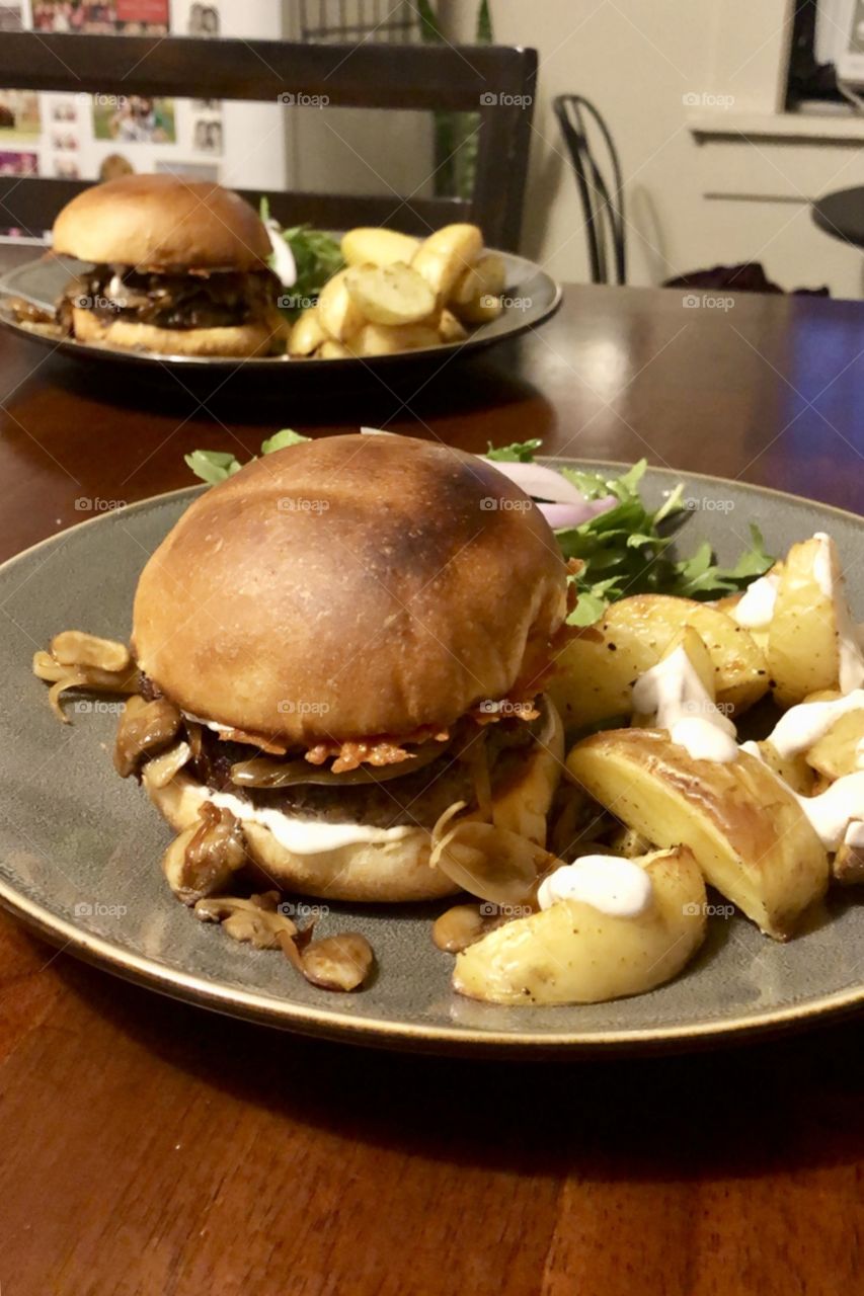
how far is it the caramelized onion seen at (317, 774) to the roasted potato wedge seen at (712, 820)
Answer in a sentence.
The caramelized onion seen at (317, 774) and the roasted potato wedge seen at (712, 820) are 10 centimetres apart.
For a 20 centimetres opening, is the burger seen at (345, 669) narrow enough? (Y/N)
Y
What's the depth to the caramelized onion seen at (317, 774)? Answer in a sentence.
The caramelized onion seen at (317, 774) lies at roughly 45 centimetres from the camera.
